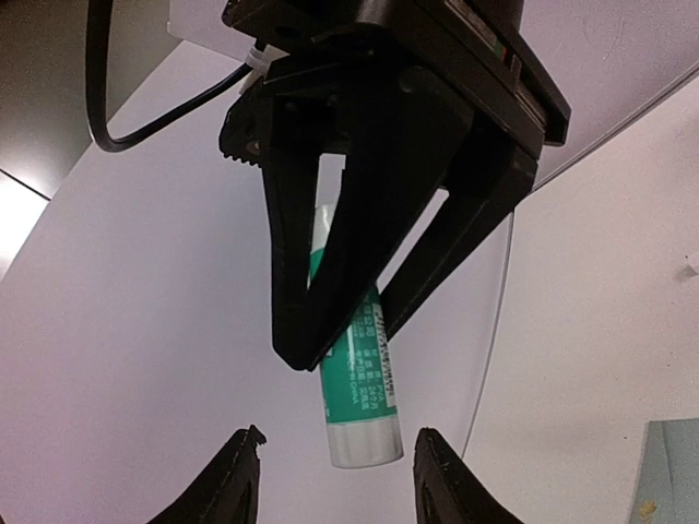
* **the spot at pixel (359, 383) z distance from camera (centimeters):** 9
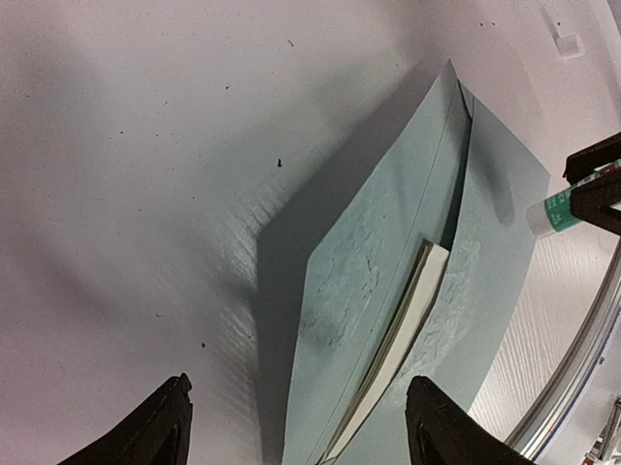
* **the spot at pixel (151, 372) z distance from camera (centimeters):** 11
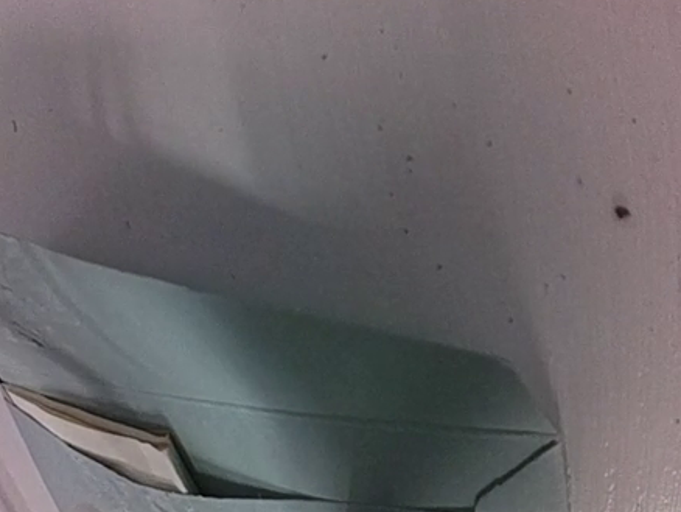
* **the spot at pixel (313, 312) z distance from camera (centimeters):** 8
